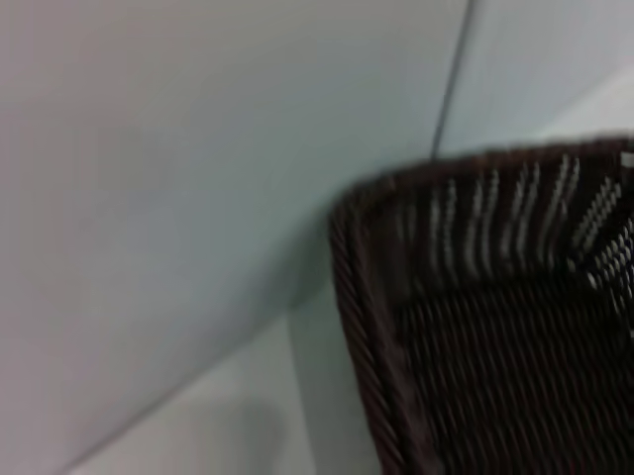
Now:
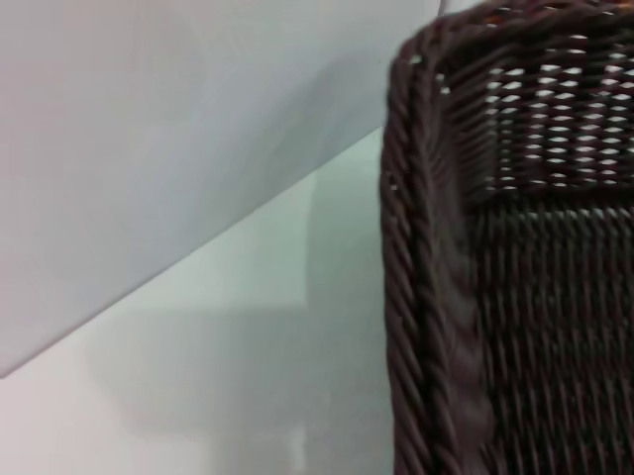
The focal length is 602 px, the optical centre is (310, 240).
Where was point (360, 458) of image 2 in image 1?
out of view
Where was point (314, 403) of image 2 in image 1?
out of view
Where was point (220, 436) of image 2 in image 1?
out of view
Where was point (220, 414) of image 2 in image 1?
out of view
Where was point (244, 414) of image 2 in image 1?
out of view
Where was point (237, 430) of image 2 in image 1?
out of view
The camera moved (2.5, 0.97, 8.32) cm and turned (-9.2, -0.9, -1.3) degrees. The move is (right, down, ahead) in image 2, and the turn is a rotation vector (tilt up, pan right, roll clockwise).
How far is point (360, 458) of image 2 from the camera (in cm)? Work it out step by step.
In image 1: out of view, so can't triangulate
Depth ≈ 33.8 cm
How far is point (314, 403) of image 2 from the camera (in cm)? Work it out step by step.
In image 1: out of view, so can't triangulate
Depth ≈ 35.4 cm
